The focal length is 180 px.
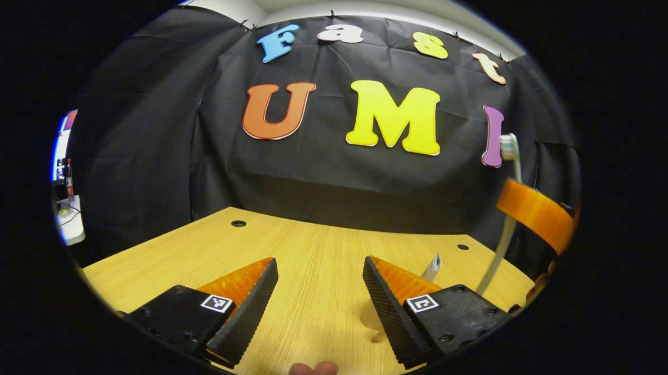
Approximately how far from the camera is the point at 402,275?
0.109m

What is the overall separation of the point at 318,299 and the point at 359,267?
0.153 metres

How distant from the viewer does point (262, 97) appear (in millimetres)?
584

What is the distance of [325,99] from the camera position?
572 millimetres

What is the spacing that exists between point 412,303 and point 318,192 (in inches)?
21.82

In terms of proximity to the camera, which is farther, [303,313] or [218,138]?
[218,138]

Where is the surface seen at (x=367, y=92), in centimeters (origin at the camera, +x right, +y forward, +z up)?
(12.7, 55.1, 39.0)

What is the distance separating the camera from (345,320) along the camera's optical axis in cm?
19.2

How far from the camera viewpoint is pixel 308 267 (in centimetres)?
33.1

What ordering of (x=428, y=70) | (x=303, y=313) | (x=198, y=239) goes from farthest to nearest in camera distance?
(x=428, y=70) > (x=198, y=239) > (x=303, y=313)

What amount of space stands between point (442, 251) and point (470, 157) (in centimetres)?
41.9

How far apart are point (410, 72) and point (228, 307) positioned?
83.5 centimetres

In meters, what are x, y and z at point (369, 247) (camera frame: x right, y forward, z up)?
(0.106, 0.482, -0.198)

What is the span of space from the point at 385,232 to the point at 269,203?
17.63 inches

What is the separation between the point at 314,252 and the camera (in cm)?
40.5

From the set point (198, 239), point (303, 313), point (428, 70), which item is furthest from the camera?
point (428, 70)

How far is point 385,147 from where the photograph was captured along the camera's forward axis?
0.577 m

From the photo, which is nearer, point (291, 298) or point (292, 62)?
point (291, 298)

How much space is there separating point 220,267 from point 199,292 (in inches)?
10.46

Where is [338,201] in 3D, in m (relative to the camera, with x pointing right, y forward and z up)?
(0.015, 0.612, -0.056)

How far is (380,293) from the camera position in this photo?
0.095 metres

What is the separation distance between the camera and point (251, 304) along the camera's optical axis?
0.073 metres

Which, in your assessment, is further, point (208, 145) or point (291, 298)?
point (208, 145)
